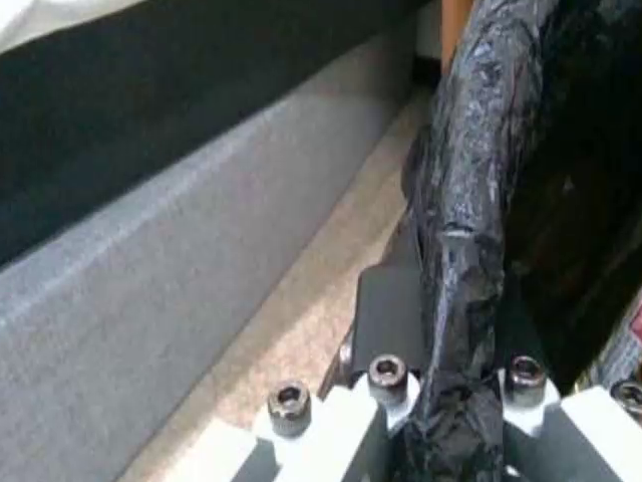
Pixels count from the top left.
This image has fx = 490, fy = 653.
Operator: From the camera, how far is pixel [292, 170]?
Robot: Pixel [292, 170] sits about 641 mm away.
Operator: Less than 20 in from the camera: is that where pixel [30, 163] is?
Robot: yes
